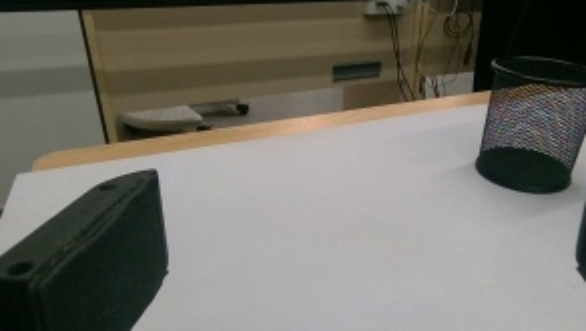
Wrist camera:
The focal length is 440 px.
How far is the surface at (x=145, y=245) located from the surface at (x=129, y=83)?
143.3 centimetres
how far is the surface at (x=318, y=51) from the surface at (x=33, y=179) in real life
130.4 centimetres
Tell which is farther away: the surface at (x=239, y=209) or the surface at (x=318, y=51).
The surface at (x=318, y=51)
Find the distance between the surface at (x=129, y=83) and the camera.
140.7 centimetres
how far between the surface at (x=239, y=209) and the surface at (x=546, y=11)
151.5 centimetres
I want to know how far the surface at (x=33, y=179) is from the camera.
39.1 centimetres
